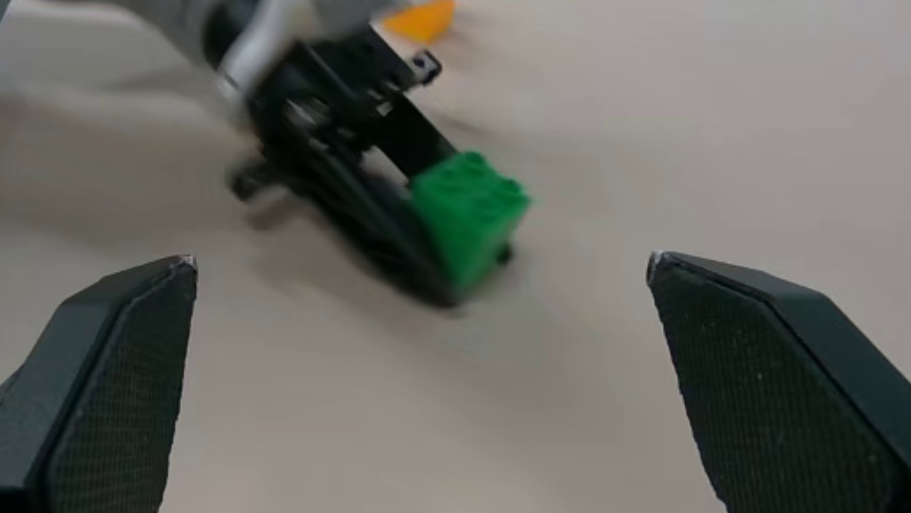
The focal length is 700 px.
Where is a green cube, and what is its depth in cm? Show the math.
Location: (469, 209)
Opposite edges: (446, 161), (499, 255)
Size in the image = sqrt((499 - 446)^2 + (255 - 161)^2) = 108 px
True size ≈ 3.8 cm
Depth = focal length * true size / size in the image = 700 * 3.8 / 108 = 24.6 cm
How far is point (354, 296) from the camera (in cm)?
24.6
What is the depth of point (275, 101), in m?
0.238
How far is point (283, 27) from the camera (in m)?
0.232
